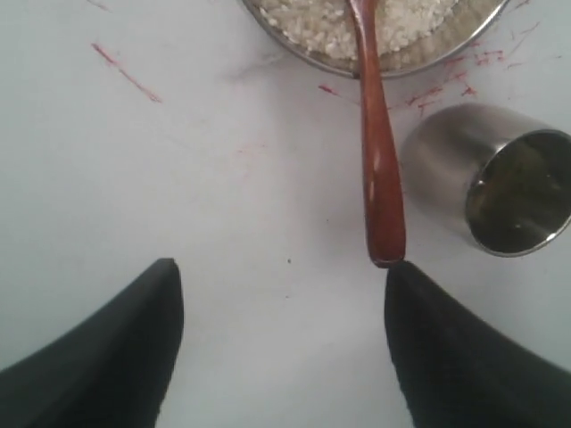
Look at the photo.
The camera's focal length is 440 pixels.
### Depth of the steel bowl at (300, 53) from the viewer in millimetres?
174

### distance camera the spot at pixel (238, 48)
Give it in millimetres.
239

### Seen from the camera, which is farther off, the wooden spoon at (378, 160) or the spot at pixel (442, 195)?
spot at pixel (442, 195)

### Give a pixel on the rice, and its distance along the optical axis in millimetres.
(308, 23), 194 mm

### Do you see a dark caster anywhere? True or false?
False.

